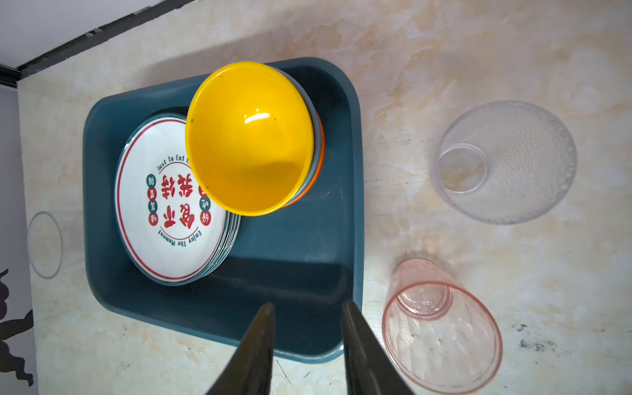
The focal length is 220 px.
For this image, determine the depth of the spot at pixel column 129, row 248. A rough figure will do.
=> 12 in
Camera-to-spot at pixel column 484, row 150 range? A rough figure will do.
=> 8 in
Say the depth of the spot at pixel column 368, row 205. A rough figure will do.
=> 10 in
